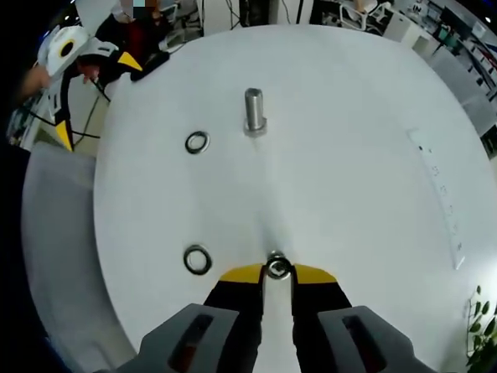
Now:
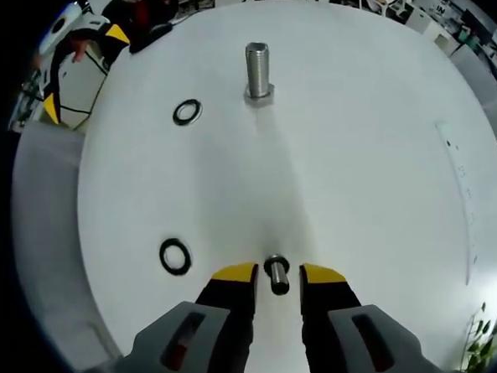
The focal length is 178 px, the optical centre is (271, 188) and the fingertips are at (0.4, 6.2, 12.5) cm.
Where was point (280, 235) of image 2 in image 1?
[277, 239]
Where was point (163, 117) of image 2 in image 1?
[174, 147]
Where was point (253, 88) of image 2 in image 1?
[251, 123]
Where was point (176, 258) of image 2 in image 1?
[199, 261]
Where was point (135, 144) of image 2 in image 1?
[151, 170]
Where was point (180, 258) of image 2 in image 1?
[202, 261]
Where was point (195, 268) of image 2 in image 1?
[214, 268]
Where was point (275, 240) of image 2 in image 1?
[274, 244]
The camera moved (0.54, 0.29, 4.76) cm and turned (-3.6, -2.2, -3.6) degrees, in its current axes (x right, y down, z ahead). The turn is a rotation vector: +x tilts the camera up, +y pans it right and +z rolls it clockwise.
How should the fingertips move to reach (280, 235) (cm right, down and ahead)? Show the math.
Same point in image 1: (277, 239)
Lens distortion: small
With the camera's turn undone = (277, 239) rotated by (3.6, 2.2, 3.6) degrees = (281, 228)
Shift in y = 228 - 235 = -7 px, too small to triangulate
Depth ≈ 14.4 cm
Right of the camera = (x - centre x) * depth / focal length = (280 - 271) * 14.4 / 178 = 0.7 cm
Down from the camera = (y - centre y) * depth / focal length = (235 - 188) * 14.4 / 178 = 3.8 cm
From the fingertips = (right, down, depth) - fingertips = (0.7, 3.8, 14.4) - (0.4, 6.2, 12.5) = (0.3, -2.4, 1.9) cm
Would the fingertips close on that exact spot? no
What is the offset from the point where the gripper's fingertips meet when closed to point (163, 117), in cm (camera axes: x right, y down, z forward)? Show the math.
Same point in image 1: (174, 147)
Lens distortion: too large to triangulate
Depth ≈ 16.8 cm
Right of the camera ≈ -12.6 cm
Down from the camera ≈ -8.3 cm
From the fingertips = (right, down, depth) - fingertips = (-12.6, -8.3, 16.8) - (0.4, 6.2, 12.5) = (-13.0, -14.5, 4.3) cm
Would the fingertips close on that exact spot? no
